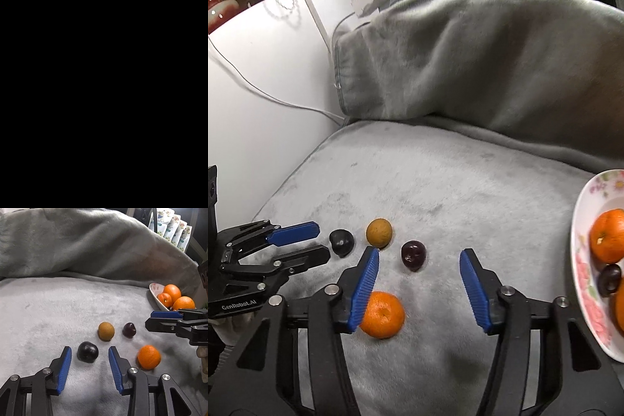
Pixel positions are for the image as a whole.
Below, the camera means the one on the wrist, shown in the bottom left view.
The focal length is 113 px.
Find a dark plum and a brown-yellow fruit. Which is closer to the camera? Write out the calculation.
Dark plum: at (88, 352), depth ≈ 13.4 cm
Brown-yellow fruit: at (106, 331), depth ≈ 16.1 cm
Comparison: 13.4 < 16.1
Answer: dark plum
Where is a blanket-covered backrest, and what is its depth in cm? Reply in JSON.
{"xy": [83, 244], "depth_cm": 21.5}
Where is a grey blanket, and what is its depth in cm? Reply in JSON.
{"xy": [19, 327], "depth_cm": 15.3}
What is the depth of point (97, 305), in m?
0.223
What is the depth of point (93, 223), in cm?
18.2
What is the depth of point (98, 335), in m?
0.173
